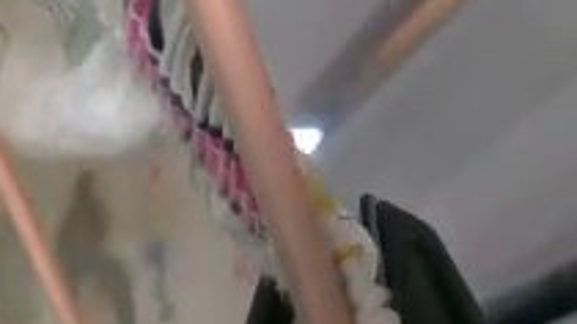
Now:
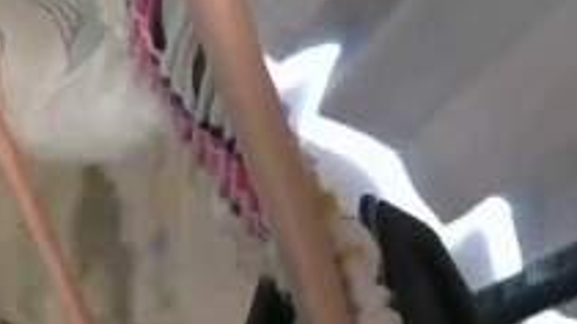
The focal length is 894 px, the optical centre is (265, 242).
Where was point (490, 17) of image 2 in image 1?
[476, 105]
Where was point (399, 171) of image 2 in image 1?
hidden
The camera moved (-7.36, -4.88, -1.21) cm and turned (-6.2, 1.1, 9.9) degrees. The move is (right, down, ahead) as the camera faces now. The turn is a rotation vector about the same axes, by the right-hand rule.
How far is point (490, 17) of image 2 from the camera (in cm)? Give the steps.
Same point in image 1: (476, 105)
Lens distortion: small
Without the rotation = (476, 105) rotated by (6.2, -1.1, -9.9) degrees = (427, -29)
Parallax in x = 427 - 490 = -63 px
Pixels from centre = 427 - 265 = 162 px
Depth = (focal length * move right - pixels from centre * move ahead) / parallax = (894 * (-7.36) - 162 * (-1.21)) / (-63) = (-6579.84 - (-196.02)) / (-63) = -6383.82 / (-63) = 101.3 cm
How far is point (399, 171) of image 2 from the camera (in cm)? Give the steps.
Same point in image 1: hidden, so can't triangulate
Depth by eye ~ 129.0 cm
